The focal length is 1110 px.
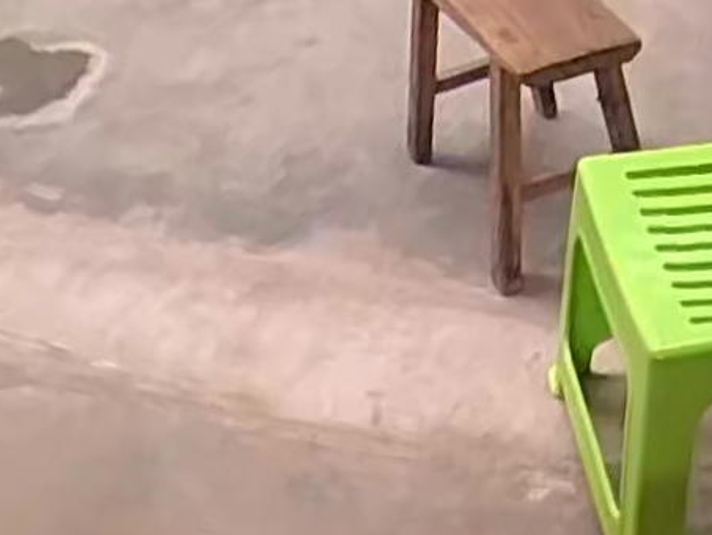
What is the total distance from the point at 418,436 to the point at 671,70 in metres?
0.74

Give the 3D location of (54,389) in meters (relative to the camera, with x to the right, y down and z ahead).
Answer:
(-0.301, 0.127, 1.223)

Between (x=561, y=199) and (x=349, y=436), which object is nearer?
(x=349, y=436)

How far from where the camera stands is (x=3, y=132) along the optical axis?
1.67m

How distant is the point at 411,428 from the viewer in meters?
1.10

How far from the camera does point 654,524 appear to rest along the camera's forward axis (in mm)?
836

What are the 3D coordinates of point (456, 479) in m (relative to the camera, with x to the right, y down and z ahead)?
(0.097, 0.199, 1.042)

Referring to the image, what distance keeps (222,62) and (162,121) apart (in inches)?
5.05

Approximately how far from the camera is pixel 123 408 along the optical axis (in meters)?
1.19

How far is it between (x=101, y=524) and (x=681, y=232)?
0.59 meters

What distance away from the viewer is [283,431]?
3.685ft

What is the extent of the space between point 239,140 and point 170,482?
0.61 metres

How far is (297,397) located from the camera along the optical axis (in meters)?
1.16

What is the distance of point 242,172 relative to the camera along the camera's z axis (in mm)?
1519

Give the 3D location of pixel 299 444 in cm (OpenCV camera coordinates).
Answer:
(-4.9, 17.2, 110.4)

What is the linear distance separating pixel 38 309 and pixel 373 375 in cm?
41.5

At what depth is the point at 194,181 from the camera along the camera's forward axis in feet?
4.84

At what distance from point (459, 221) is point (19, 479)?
56.8cm

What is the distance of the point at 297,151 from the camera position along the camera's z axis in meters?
1.55
